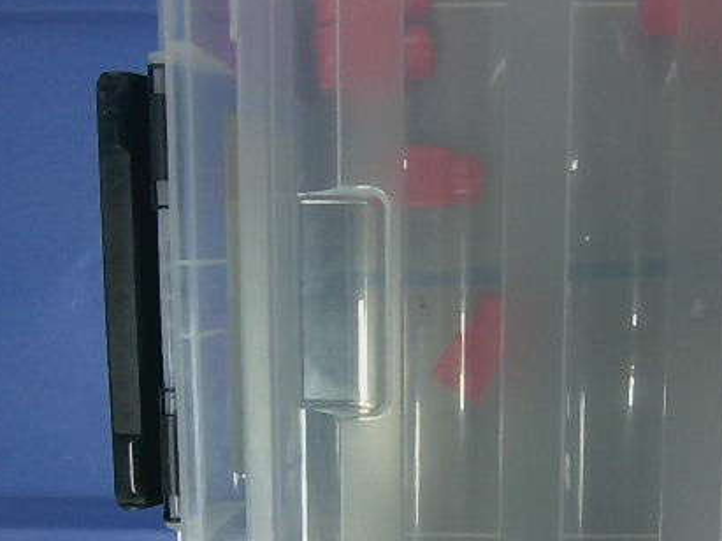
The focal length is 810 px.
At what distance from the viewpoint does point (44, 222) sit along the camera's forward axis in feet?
1.595

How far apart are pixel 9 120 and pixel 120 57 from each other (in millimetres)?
73

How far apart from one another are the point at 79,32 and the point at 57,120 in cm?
5.0

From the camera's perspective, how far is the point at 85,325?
0.485m

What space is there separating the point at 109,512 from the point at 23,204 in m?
0.183

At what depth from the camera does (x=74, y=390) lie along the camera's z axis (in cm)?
48.8

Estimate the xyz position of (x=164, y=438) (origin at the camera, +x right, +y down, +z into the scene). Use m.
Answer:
(-0.076, 0.066, 0.322)

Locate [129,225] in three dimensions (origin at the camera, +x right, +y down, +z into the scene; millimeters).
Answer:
(-90, -17, 331)

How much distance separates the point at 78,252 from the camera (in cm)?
48.4

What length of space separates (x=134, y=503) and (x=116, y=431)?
3.0 cm

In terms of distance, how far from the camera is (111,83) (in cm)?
33.1

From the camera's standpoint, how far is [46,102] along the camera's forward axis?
0.483 metres

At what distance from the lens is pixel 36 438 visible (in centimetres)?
49.3

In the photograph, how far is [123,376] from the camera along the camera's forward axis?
1.099 ft

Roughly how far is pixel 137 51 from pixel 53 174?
0.084m

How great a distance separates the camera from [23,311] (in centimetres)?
49.0

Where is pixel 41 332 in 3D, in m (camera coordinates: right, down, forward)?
(-0.183, 0.037, 0.489)
